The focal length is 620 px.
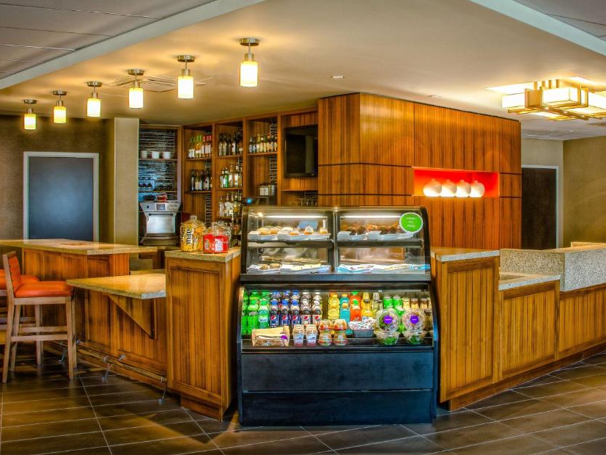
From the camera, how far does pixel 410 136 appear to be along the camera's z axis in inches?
298

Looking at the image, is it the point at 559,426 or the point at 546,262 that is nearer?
the point at 559,426

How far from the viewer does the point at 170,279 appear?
4.68 metres

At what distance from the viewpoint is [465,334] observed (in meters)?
4.65

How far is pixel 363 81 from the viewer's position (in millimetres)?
6284

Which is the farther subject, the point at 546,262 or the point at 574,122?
the point at 574,122

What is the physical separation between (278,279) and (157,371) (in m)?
1.52

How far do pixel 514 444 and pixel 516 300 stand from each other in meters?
1.49

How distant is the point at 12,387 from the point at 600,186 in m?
10.5

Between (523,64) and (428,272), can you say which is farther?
(523,64)

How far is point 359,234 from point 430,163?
3611mm

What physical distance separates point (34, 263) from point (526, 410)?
17.8ft

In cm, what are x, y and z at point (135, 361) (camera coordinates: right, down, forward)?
(-145, 115, 545)

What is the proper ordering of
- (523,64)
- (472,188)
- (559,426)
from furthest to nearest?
(472,188) → (523,64) → (559,426)

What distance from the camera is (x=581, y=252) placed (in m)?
6.04

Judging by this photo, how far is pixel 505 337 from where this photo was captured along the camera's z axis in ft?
16.5

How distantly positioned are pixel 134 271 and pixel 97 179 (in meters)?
3.44

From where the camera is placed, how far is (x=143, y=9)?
432cm

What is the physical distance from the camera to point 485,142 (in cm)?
869

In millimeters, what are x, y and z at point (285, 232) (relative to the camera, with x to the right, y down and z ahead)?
(-126, 34, 4524)

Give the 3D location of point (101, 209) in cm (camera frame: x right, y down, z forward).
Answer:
(-307, -28, 963)

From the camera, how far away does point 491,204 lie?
29.1 feet

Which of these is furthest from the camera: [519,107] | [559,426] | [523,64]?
[519,107]
